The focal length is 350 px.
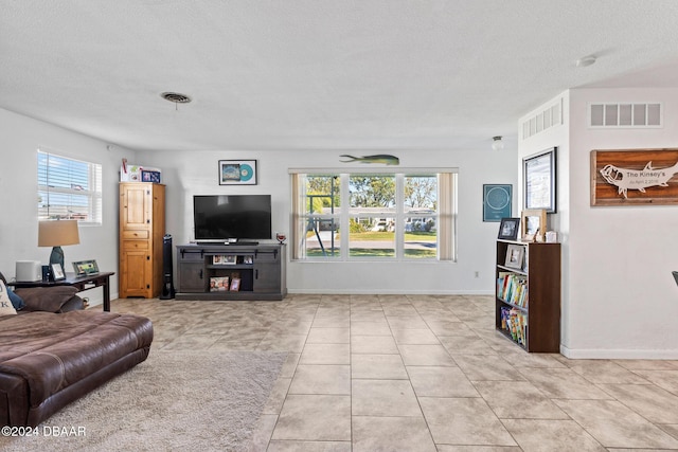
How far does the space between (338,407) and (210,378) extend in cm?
109

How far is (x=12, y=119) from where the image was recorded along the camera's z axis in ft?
12.7

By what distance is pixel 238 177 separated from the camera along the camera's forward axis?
6.05 metres

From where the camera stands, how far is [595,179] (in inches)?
125

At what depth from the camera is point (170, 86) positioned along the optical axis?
3109mm

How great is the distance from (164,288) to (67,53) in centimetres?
396

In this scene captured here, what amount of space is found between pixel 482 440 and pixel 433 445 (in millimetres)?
285

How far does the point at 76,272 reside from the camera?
396cm

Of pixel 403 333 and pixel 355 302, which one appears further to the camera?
pixel 355 302

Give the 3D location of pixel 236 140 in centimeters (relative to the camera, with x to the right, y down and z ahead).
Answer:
(-152, -128, 523)

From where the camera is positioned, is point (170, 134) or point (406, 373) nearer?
point (406, 373)

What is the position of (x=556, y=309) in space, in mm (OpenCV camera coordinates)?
(2051, 788, 3312)

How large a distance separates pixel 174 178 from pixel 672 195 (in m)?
6.55

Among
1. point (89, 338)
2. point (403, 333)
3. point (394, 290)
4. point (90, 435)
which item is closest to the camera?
point (90, 435)

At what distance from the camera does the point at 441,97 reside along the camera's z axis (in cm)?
341

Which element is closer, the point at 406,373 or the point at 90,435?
the point at 90,435

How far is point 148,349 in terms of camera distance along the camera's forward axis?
303 centimetres

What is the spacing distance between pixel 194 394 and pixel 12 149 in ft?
11.7

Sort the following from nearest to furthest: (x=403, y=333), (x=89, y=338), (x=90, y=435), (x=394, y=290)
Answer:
(x=90, y=435), (x=89, y=338), (x=403, y=333), (x=394, y=290)

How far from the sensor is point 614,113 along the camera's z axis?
3203 millimetres

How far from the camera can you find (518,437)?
2006 mm

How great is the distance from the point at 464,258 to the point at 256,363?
4.16 meters

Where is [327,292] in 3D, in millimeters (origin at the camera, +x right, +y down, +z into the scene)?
(-191, 1148, 6047)
